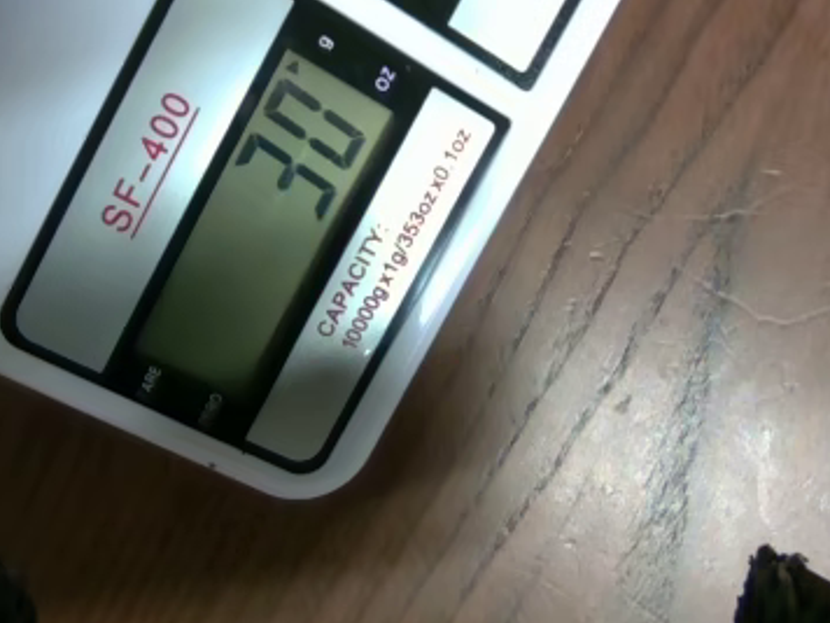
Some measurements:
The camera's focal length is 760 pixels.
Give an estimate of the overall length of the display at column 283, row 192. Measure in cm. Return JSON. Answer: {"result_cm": 5.2}
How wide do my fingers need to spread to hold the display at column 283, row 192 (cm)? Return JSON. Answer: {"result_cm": 2.0}
